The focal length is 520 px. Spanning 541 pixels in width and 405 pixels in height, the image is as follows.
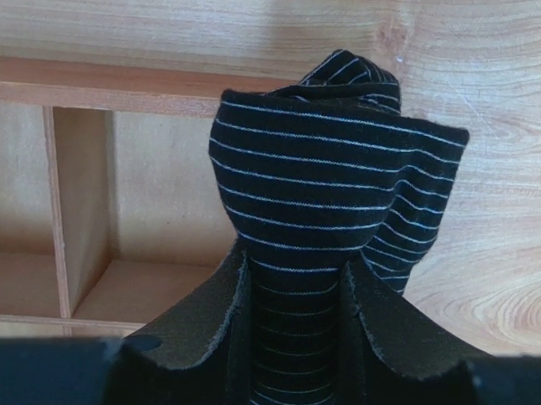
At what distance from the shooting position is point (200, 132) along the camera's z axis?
215 mm

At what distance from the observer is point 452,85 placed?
203 millimetres

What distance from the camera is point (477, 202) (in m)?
0.222

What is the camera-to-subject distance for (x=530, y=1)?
7.41 inches

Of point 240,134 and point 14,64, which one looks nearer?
point 240,134

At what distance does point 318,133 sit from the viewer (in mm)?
111

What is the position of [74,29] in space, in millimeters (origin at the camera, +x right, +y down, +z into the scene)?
(-76, -68, 202)

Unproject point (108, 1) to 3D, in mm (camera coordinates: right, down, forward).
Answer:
(-62, -77, 197)

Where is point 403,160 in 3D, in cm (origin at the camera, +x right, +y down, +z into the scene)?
(3.2, -1.0, 12.0)

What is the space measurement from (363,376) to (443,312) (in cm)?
17.6

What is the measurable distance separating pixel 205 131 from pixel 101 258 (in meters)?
0.071

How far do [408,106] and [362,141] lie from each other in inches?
4.12

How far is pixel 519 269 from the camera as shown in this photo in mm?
234

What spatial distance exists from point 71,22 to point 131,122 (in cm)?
4.4

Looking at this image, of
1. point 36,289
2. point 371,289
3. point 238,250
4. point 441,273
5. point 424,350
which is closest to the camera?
point 424,350

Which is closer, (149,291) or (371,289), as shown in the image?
(371,289)

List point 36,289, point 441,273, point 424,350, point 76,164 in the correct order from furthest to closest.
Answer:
point 441,273 → point 36,289 → point 76,164 → point 424,350

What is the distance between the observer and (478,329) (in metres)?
0.248

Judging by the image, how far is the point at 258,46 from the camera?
201mm

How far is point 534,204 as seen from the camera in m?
0.221

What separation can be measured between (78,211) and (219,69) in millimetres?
77

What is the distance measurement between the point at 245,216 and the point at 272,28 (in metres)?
0.105

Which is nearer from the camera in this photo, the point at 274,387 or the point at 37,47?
the point at 274,387
